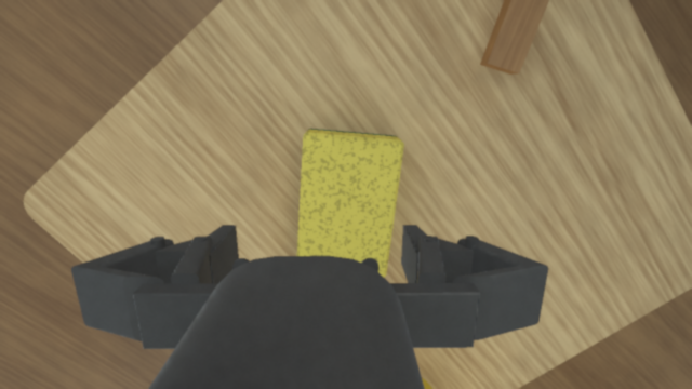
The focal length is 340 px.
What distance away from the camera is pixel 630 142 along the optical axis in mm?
250

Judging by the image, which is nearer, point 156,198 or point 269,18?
point 269,18

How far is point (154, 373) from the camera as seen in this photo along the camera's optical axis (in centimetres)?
30.7

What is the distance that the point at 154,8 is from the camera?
22.2cm

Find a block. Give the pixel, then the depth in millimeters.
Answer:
(514, 35), 217 millimeters

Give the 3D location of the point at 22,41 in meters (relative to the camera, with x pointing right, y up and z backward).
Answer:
(-0.213, 0.101, -0.227)

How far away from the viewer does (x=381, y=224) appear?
0.778 feet

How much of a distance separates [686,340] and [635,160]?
18.3 centimetres

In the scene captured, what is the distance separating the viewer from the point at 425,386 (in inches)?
11.91

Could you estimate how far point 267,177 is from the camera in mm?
255

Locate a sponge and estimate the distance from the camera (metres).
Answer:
(348, 195), 0.231 metres

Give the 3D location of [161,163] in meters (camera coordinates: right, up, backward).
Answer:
(-0.134, 0.022, -0.251)

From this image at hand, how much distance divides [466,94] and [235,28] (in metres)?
0.16

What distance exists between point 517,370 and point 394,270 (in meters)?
0.15

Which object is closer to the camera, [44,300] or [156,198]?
[156,198]

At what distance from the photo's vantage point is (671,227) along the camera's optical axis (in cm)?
27.0

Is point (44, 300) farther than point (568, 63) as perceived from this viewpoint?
Yes

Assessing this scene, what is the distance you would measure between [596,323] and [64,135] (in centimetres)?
44.6

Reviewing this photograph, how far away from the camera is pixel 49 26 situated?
0.22 metres
